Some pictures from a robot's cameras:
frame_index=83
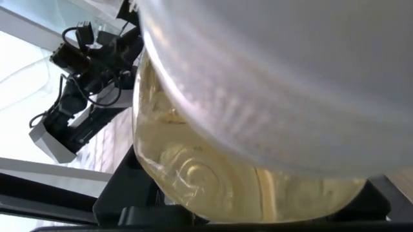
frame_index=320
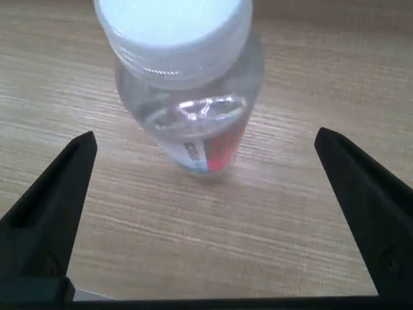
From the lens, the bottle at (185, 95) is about 0.08 m away.
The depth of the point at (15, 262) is 0.06 m.
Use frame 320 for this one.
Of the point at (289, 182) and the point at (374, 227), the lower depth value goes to the point at (374, 227).
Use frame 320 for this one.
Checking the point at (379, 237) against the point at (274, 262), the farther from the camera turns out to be the point at (274, 262).
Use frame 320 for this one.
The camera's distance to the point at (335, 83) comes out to 0.27 m.
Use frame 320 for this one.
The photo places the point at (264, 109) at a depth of 0.26 m.
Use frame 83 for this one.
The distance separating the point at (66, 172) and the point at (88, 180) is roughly 0.18 m.
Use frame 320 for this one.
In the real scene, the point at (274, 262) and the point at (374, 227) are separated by 0.16 m, point to point.
